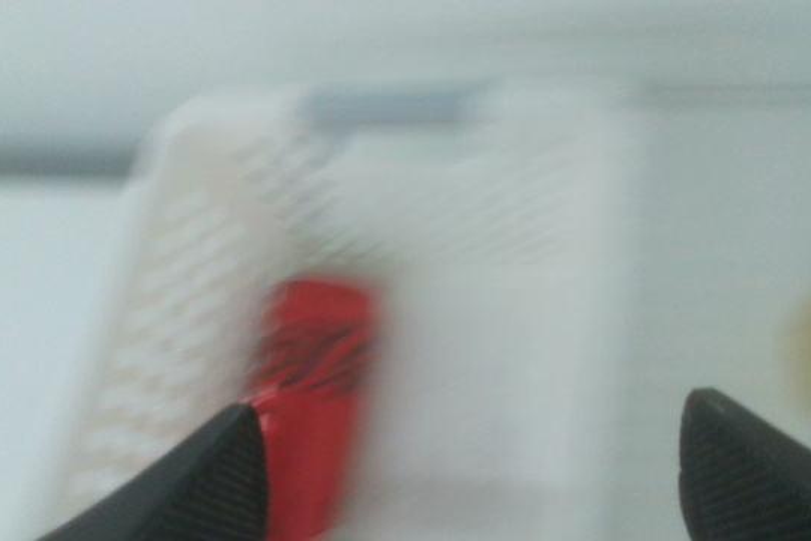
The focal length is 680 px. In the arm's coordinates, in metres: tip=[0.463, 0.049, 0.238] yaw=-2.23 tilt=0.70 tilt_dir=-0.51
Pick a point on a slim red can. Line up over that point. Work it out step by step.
Slim red can: pixel (317, 394)
Spot straight below the gripper: (527, 480)
Error right in the picture ≈ -0.104 m
Error up in the picture ≈ 0.044 m
Picture right, in the arm's axes = (cos(yaw), sin(yaw)) = (cos(-2.23), sin(-2.23)) = (-0.612, -0.790)
Picture up, in the arm's axes = (-sin(yaw), cos(yaw)) = (0.790, -0.612)
Move = error right × picture right + error up × picture up = -0.104 × (-0.612, -0.790) + 0.044 × (0.790, -0.612) = (0.098, 0.055) m
New position = tip + move = (0.463, 0.049) + (0.098, 0.055) = (0.561, 0.104) m
Distance to move = √(0.098² + 0.055²) = 0.112 m
Already lined up (within 0.02 m)? 0.112 ≥ 0.02, so no
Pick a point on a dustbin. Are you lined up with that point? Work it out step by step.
Dustbin: pixel (422, 301)
Spot straight below the gripper: (527, 480)
Error right in the picture ≈ -0.051 m
Error up in the picture ≈ 0.094 m
Picture right, in the arm's axes = (cos(yaw), sin(yaw)) = (cos(-2.23), sin(-2.23)) = (-0.612, -0.790)
Picture up, in the arm's axes = (-sin(yaw), cos(yaw)) = (0.790, -0.612)
Move = error right × picture right + error up × picture up = -0.051 × (-0.612, -0.790) + 0.094 × (0.790, -0.612) = (0.105, -0.017) m
New position = tip + move = (0.463, 0.049) + (0.105, -0.017) = (0.568, 0.032) m
Distance to move = √(0.105² + (-0.017)²) = 0.106 m
Lined up (within 0.02 m)? 0.106 ≥ 0.02, so no
